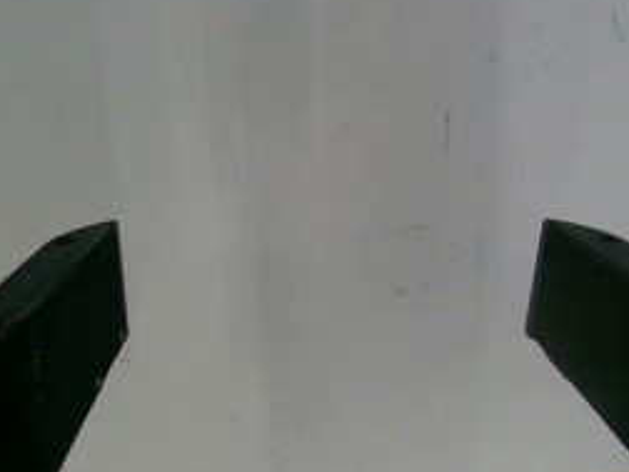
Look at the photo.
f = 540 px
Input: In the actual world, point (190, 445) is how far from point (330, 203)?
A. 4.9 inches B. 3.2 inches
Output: A.
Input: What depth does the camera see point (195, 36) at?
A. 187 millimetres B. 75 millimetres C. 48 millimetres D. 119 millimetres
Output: A.
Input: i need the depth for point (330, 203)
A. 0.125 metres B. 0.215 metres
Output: B.
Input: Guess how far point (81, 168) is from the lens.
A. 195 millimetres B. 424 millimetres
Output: A.
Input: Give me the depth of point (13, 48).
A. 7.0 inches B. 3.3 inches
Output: A.
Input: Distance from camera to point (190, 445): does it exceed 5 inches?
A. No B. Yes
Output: B.
